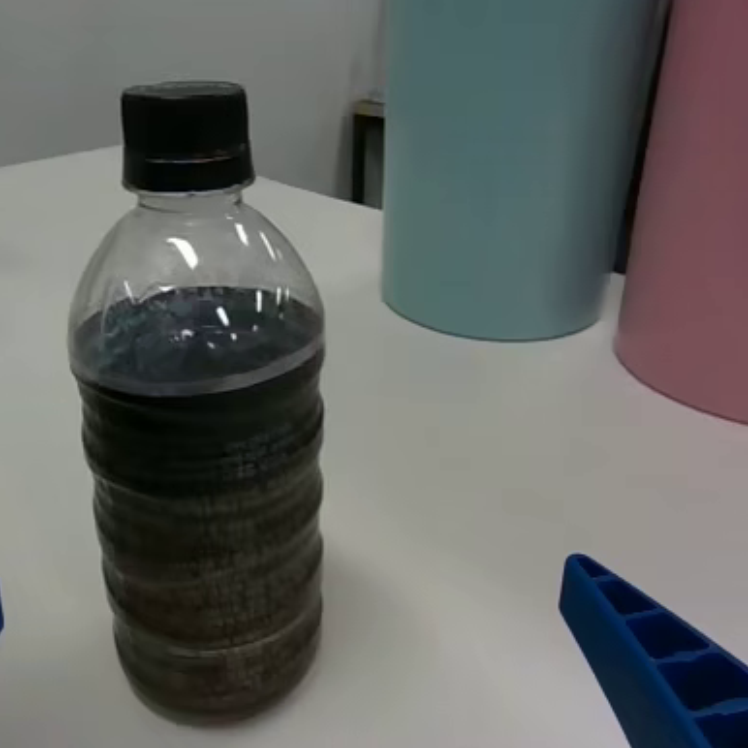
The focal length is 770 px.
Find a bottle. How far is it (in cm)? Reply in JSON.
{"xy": [198, 413], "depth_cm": 18.0}
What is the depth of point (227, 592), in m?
0.207
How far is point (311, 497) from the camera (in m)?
0.216
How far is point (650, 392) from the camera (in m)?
0.413
